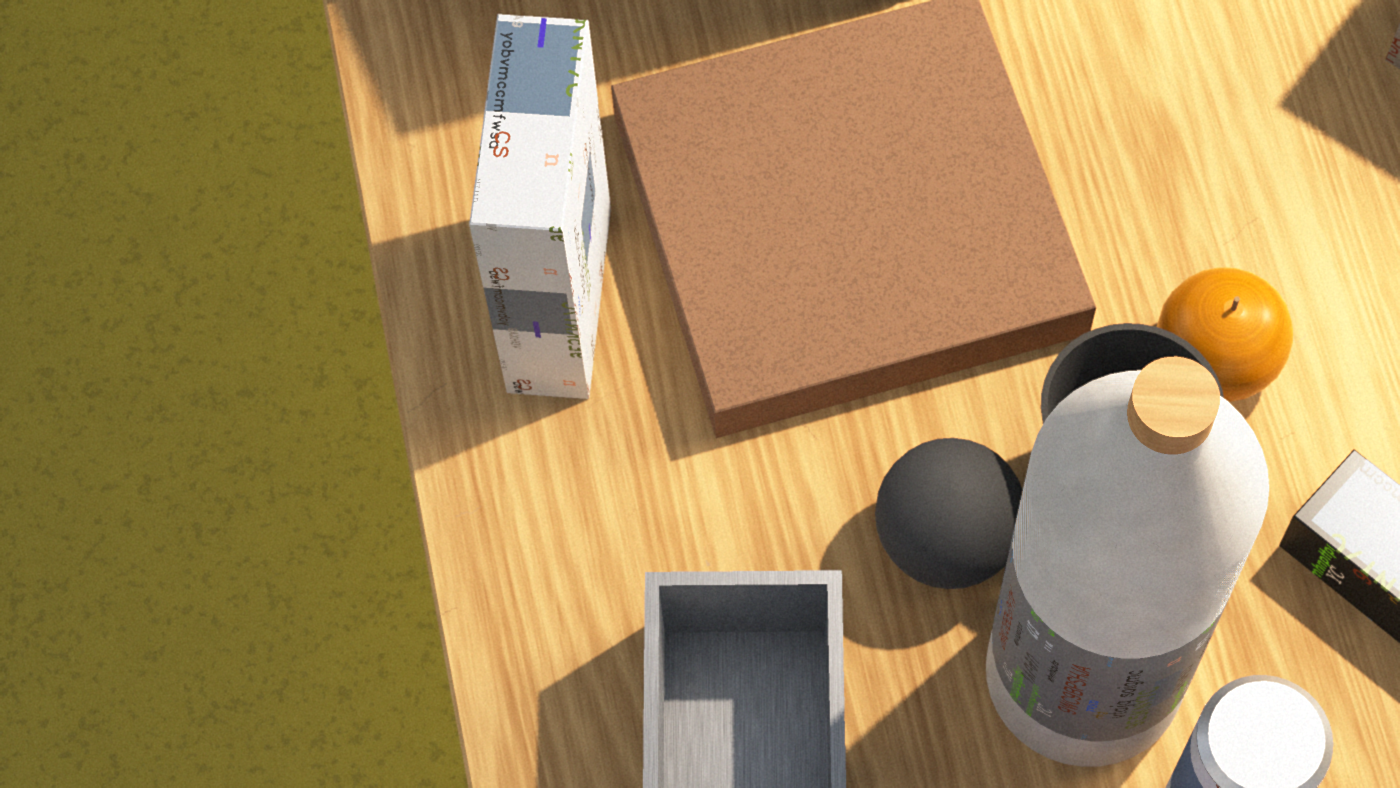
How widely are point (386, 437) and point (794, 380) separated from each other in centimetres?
98.5

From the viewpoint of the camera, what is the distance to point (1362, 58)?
137.2cm

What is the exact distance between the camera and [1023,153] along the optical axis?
132.1 centimetres

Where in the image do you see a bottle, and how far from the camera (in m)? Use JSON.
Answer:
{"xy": [1122, 560], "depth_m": 1.017}

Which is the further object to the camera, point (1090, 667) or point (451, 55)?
point (451, 55)

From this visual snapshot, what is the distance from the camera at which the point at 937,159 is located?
132.1cm

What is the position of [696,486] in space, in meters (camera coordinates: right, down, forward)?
(-0.002, 0.042, 1.294)

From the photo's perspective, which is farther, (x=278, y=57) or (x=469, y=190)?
(x=278, y=57)

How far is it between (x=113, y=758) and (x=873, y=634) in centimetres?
101.7

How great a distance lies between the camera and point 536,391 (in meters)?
1.309

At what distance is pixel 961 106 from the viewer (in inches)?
52.41

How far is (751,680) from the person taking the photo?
1254 millimetres

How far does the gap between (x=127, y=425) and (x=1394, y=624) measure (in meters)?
1.244

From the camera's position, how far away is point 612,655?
126.3 centimetres

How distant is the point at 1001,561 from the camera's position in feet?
4.048

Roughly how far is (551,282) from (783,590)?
6.48 inches

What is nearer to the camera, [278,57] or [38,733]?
[38,733]

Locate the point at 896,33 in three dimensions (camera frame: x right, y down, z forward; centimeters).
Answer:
(9.4, -17.2, 134.8)
